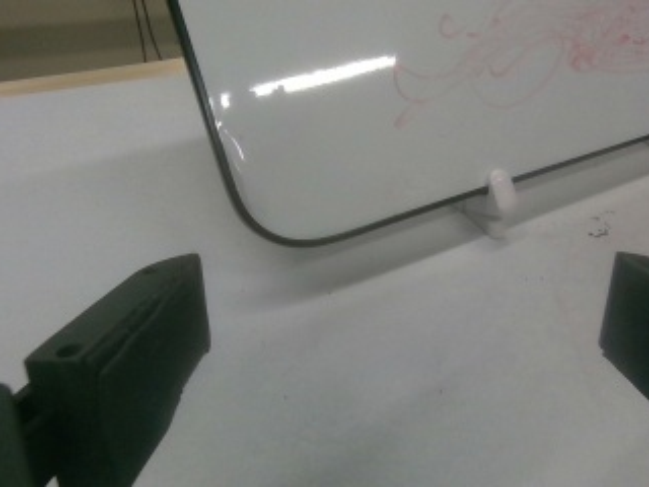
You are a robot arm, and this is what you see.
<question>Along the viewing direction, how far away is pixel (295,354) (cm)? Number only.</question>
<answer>17.9</answer>
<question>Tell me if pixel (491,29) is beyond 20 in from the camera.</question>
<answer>No.</answer>
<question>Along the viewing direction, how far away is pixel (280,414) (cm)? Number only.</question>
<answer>16.1</answer>
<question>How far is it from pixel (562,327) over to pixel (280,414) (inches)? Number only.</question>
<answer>4.9</answer>
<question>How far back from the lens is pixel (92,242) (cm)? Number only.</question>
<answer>23.1</answer>
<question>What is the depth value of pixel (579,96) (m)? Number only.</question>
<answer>0.230</answer>
